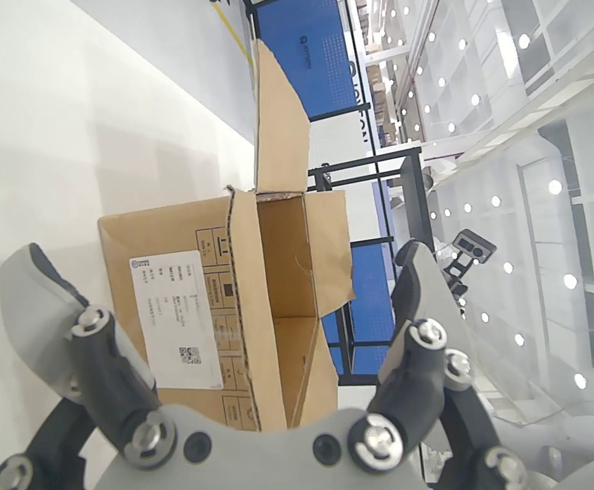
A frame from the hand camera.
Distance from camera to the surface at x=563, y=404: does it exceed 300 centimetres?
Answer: yes
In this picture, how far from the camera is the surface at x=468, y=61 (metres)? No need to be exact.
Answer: Depth: 4.88 metres.
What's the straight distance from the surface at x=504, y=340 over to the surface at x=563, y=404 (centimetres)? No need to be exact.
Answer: Roughly 123 centimetres in a straight line.
